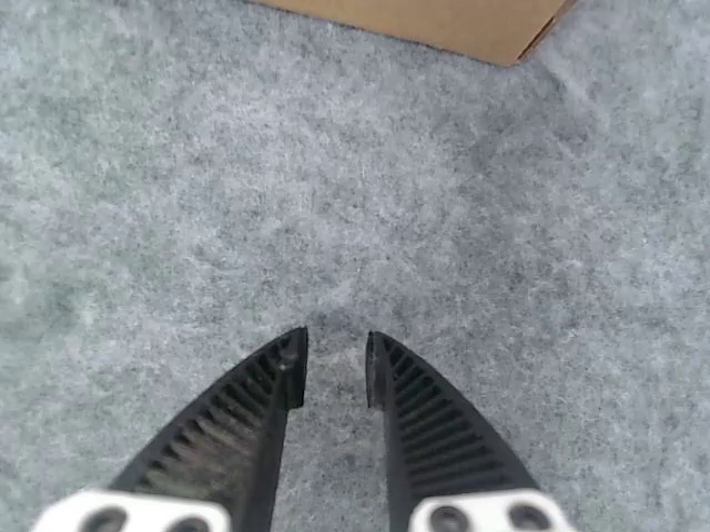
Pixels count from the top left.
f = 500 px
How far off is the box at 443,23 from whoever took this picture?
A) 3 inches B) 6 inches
B
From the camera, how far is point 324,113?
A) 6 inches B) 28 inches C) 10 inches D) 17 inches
A
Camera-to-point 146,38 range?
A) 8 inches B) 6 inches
B
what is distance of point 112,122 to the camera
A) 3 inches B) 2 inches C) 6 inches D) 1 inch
C
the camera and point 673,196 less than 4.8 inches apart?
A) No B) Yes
A
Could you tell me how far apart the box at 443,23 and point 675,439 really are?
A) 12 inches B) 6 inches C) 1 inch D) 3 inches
B
